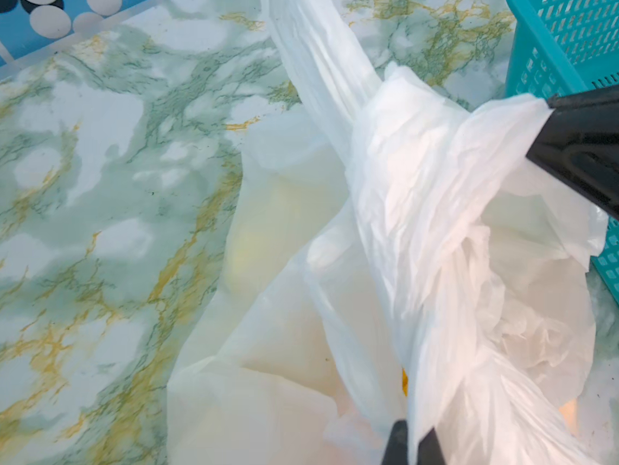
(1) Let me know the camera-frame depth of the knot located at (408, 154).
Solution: 9.1 cm
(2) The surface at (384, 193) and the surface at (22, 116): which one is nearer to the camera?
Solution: the surface at (384, 193)
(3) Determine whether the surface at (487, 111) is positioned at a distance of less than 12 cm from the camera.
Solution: yes
